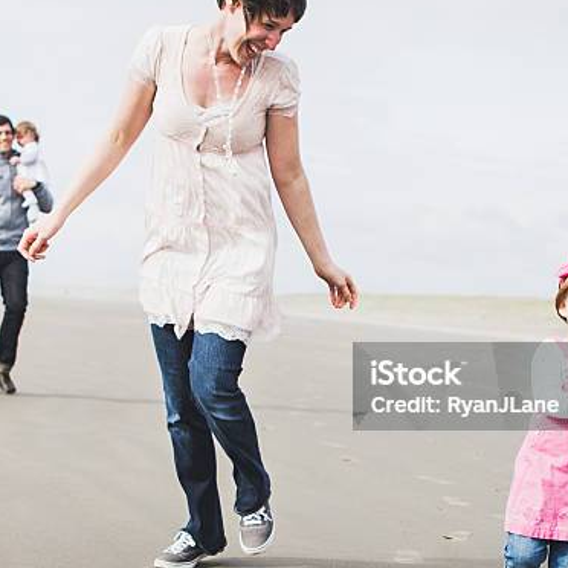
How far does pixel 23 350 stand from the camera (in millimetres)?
12852

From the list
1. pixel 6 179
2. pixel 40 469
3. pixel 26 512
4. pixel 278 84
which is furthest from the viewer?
pixel 6 179

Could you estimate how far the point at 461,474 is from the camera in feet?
22.9

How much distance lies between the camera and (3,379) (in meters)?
9.79

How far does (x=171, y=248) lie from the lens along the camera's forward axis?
460 cm

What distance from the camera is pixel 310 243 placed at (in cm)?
478

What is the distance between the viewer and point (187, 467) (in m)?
4.74

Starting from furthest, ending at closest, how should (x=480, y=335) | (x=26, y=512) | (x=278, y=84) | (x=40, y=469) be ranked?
(x=480, y=335)
(x=40, y=469)
(x=26, y=512)
(x=278, y=84)

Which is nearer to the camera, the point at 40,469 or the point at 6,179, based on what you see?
the point at 40,469

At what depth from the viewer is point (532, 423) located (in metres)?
4.01

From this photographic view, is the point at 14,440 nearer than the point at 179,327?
No

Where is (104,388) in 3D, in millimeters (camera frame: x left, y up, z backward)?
(1419, -826, -10355)

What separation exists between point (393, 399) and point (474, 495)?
442cm

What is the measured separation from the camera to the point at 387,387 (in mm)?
11849

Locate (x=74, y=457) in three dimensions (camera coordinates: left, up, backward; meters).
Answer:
(1.12, -0.92, -7.00)

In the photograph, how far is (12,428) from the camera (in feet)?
26.1

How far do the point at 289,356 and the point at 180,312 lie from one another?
8.57 m

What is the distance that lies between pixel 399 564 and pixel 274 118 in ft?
5.74

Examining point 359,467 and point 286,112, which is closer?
point 286,112

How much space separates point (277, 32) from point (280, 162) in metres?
0.53

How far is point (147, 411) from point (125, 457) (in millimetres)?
1990

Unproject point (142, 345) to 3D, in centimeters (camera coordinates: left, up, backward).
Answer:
(152, -67, -1412)

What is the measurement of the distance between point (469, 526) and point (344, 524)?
0.54 meters
